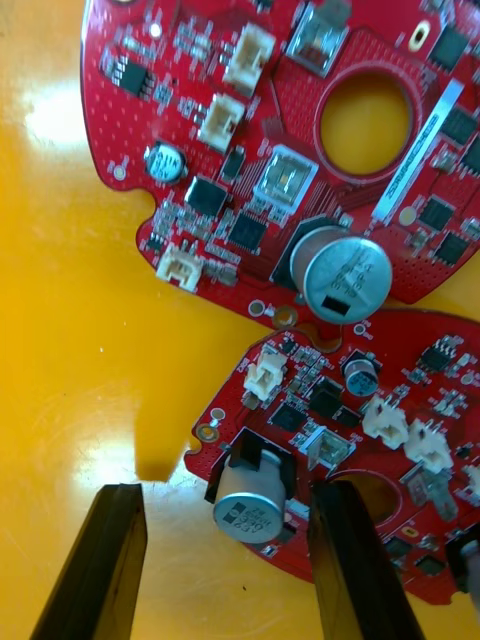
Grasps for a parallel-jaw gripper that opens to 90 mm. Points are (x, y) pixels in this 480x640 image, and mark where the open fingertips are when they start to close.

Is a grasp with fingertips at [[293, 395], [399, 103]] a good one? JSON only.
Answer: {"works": true}

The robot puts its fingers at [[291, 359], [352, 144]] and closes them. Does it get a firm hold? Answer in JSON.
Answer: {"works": true}

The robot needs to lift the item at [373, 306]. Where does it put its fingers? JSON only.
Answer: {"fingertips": [[268, 334], [394, 185]]}

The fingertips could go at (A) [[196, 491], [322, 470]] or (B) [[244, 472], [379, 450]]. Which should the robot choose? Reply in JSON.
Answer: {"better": "A", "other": "finger_hits_object"}

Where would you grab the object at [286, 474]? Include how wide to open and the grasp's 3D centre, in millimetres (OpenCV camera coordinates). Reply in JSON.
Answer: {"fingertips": [[176, 471], [340, 491]], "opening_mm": 43, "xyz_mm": [7, 45, 102]}

